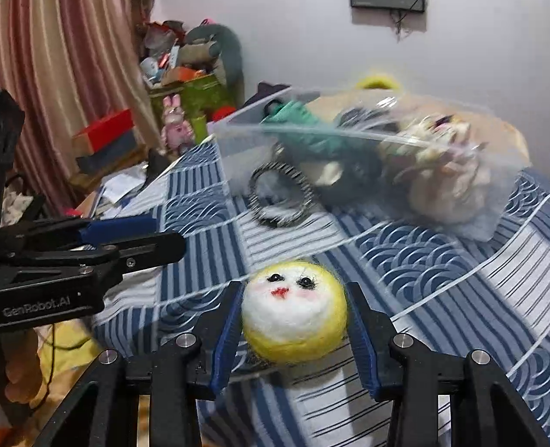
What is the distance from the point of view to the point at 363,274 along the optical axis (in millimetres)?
162

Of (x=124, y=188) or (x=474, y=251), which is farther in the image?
(x=124, y=188)

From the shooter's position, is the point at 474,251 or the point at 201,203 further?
the point at 201,203

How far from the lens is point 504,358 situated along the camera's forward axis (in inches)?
3.56

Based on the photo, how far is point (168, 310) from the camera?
6.53 inches

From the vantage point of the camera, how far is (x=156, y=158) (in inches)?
29.58

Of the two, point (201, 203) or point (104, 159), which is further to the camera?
point (104, 159)

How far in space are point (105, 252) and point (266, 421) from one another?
10.5 centimetres

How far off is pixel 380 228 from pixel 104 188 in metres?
0.896

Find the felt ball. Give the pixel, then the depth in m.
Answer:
(295, 319), 0.094 m

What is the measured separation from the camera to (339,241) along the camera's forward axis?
0.189 meters

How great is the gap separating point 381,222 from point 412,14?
4.766ft

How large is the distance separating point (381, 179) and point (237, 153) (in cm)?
12.7

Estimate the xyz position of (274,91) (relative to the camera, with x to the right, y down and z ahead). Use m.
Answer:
(-0.006, -0.453, 0.849)

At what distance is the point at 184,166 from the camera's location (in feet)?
1.145

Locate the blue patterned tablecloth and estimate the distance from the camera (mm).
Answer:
[516, 284], 122 mm

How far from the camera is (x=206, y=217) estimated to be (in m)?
0.247

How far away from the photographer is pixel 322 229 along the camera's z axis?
0.666ft

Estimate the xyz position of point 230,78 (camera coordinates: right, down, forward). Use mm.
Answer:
(-296, -931, 1542)
